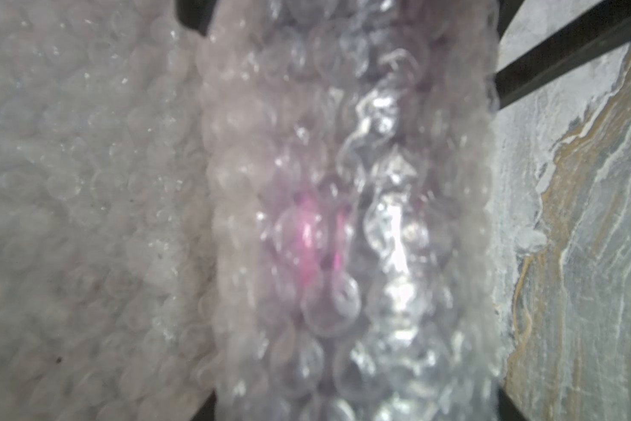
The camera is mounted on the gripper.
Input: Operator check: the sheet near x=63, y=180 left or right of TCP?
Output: left
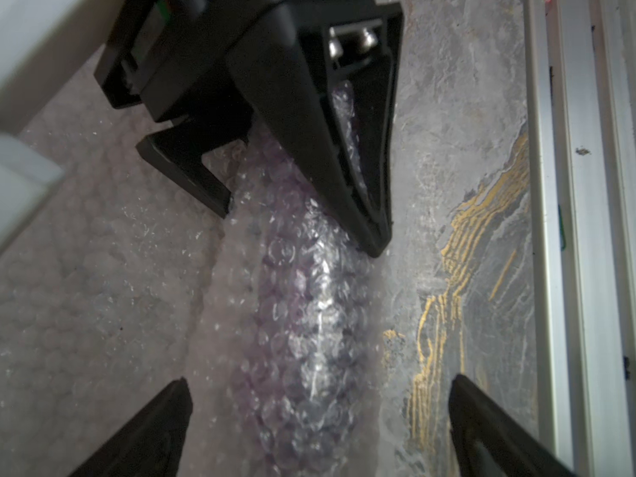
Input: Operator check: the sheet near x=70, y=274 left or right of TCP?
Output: left
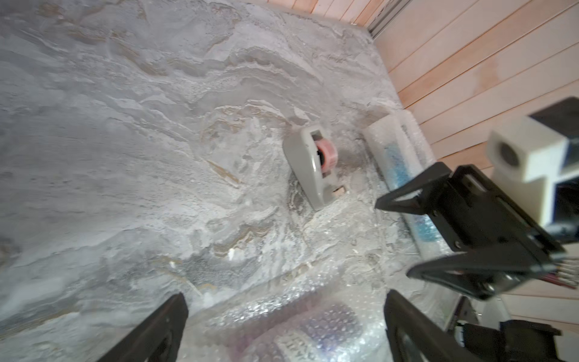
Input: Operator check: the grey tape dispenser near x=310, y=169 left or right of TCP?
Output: right
